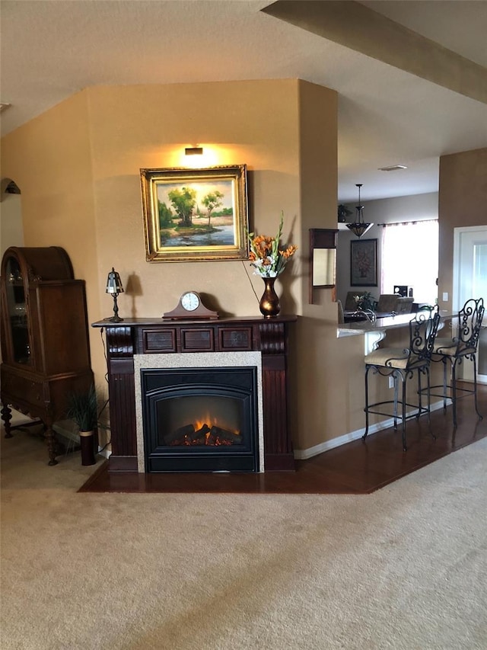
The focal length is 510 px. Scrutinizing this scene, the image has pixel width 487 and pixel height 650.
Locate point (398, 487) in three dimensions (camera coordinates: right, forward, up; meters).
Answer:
(1.03, 3.43, -1.08)

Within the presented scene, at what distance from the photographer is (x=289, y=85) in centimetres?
366

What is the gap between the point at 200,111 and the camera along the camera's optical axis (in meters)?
3.72

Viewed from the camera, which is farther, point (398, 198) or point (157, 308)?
point (398, 198)

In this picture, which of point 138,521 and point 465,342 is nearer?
point 138,521

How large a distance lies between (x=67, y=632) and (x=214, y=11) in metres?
3.03

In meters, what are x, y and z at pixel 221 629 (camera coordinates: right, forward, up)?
(-0.09, 2.13, -1.26)

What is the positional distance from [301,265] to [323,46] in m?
1.44

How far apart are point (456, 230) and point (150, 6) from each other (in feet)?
15.3

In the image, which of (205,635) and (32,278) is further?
(32,278)

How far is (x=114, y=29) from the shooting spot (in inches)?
112

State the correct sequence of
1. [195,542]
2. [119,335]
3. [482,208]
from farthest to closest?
1. [482,208]
2. [119,335]
3. [195,542]

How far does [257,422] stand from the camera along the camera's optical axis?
146 inches

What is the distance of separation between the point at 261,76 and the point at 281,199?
849 mm

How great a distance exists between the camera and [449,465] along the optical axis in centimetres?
379

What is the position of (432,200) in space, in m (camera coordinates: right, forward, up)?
(3.43, 9.32, 2.26)

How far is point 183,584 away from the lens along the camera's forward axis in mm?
2441

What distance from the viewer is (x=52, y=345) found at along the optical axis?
4047 mm

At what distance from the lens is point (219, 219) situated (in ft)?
12.4

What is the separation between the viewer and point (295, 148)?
3.70m

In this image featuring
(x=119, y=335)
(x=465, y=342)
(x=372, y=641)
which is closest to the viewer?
(x=372, y=641)

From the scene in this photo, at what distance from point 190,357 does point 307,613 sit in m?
1.90

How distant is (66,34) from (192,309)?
184 cm
